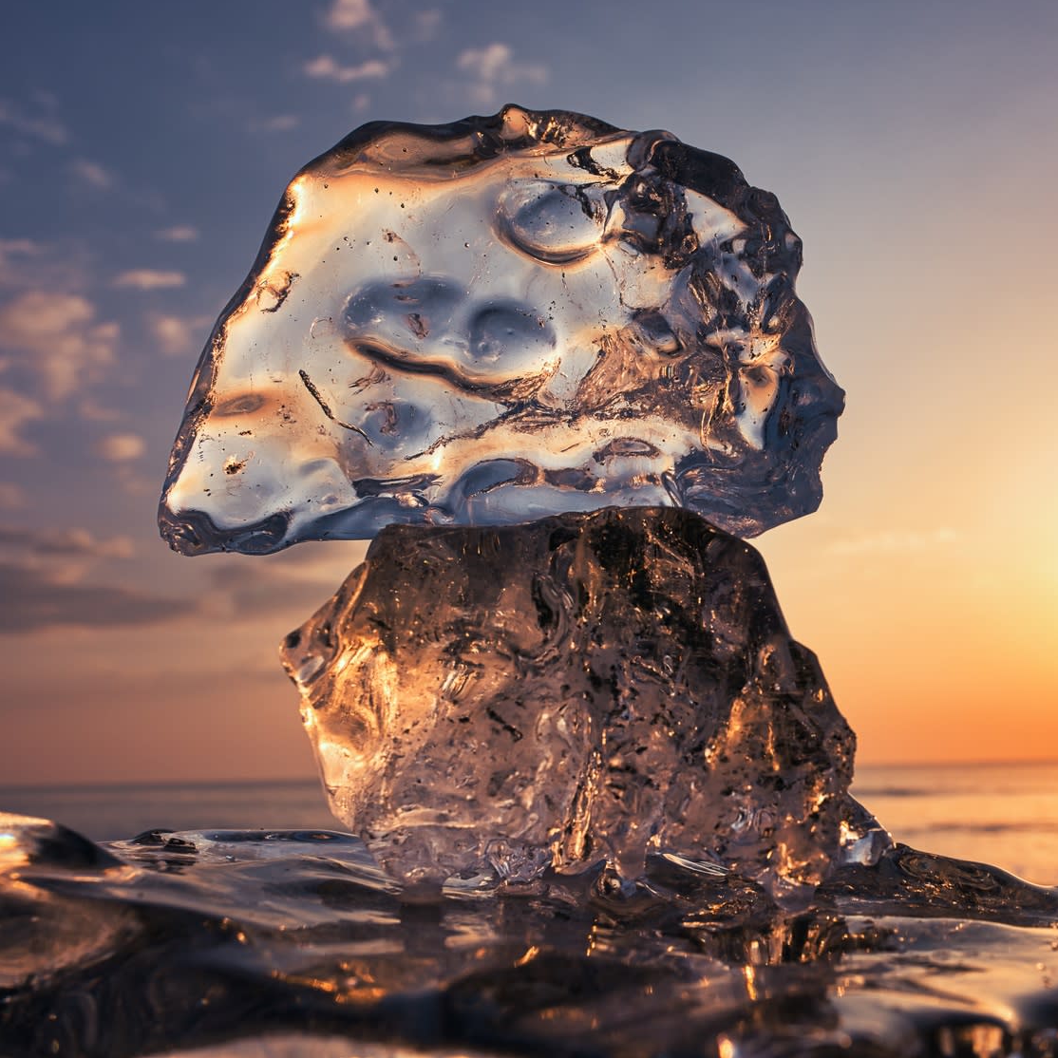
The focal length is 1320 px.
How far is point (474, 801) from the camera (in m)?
0.308
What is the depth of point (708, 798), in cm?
30.7
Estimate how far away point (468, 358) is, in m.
0.322
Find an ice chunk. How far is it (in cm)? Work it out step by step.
Location: (503, 343)
Edge pixels: (194, 387), (801, 304)
Apparent span = √((801 - 194)² + (387 - 304)²) = 613 px
Real span ≈ 15.0 cm
Distance = focal length · real span / apparent span = 1320 · 15.0 / 613 = 32.3 cm
